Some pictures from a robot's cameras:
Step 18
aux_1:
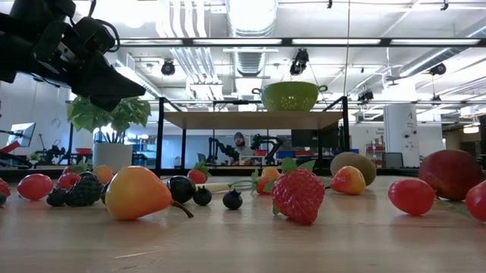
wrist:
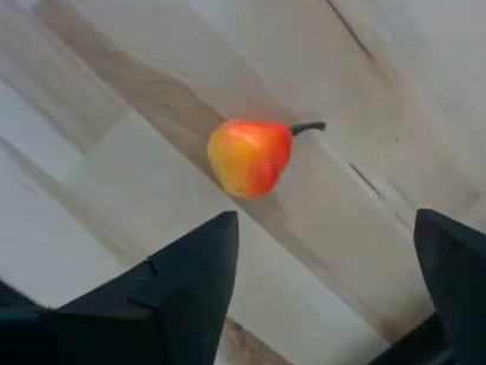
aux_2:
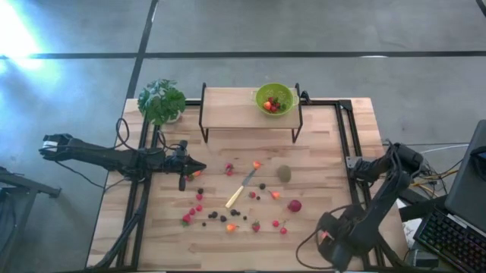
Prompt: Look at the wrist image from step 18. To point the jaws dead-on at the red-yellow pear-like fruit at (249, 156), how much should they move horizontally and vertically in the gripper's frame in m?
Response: To line the gripper up with the red-yellow pear-like fruit at (249, 156), it should move 0.028 m to the left and 0.012 m up.

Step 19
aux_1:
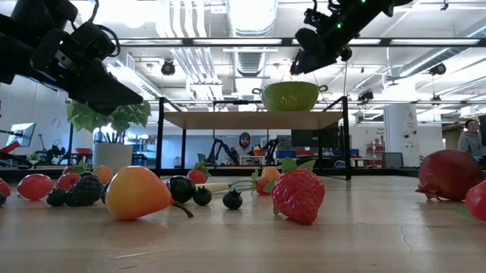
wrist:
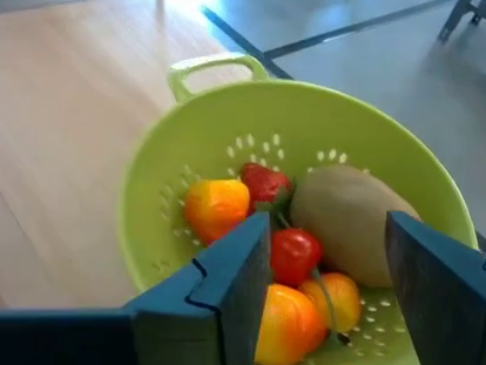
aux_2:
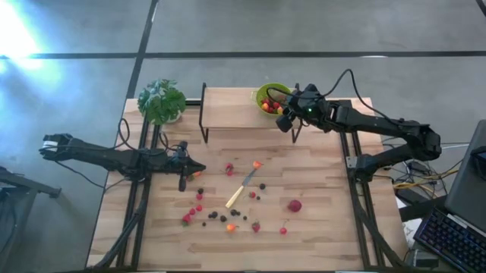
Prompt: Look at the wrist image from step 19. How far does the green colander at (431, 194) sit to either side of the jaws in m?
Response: Measured left/right from the fingertips, the green colander at (431, 194) sits 0.057 m to the right.

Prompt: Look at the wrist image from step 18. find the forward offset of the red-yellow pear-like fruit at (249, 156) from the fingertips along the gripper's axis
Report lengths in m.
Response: Measured along the approach axis, the fingertips are short of the red-yellow pear-like fruit at (249, 156) by 0.030 m.

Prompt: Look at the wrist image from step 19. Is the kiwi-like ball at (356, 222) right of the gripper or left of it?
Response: The kiwi-like ball at (356, 222) lies to the gripper's right.

